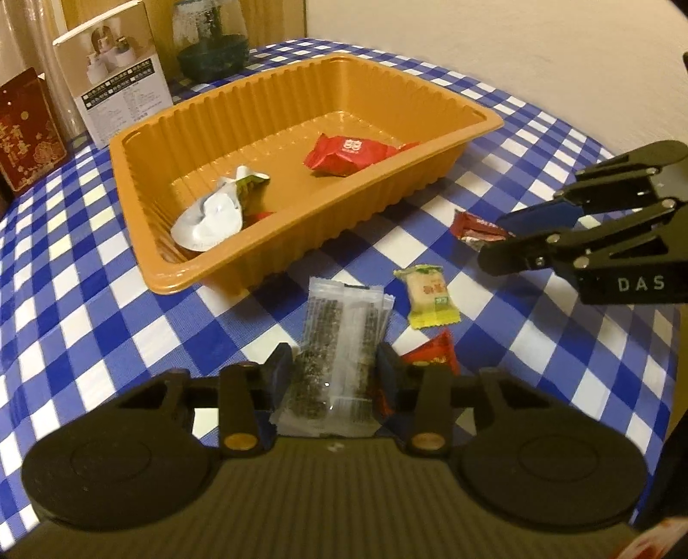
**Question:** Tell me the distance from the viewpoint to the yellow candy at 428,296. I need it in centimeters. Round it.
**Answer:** The yellow candy at 428,296 sits about 18 centimeters away.

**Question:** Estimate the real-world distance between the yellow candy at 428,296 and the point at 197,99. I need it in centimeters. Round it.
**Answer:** Roughly 26 centimeters in a straight line.

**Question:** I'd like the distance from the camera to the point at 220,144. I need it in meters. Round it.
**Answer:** 0.28 meters or so.

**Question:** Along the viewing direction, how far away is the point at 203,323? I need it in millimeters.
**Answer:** 184 millimeters.

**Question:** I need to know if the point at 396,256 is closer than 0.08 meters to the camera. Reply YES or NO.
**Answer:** NO

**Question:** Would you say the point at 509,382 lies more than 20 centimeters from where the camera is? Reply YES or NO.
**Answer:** NO

